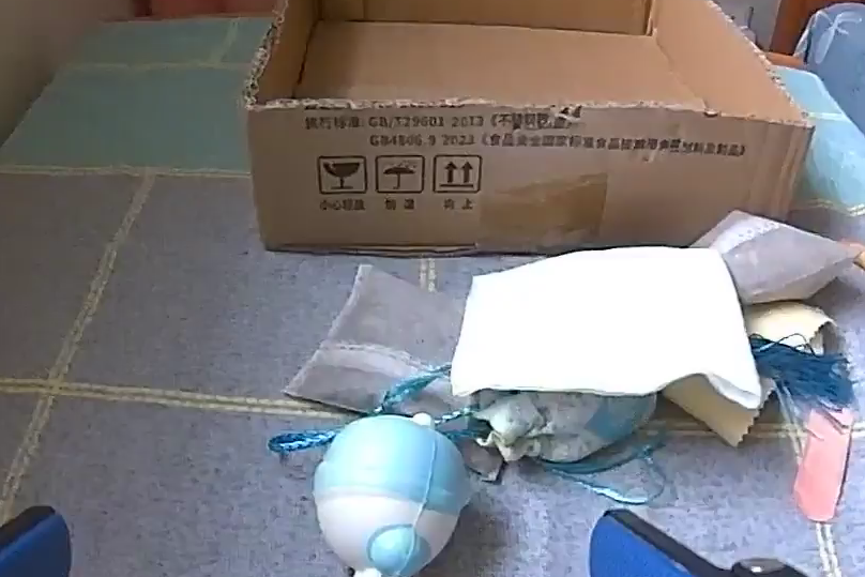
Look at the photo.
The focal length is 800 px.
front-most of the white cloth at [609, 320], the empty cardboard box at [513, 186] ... The white cloth.
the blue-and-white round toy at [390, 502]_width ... 1.9 inches.
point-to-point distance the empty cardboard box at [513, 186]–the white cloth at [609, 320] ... 3.6 inches.
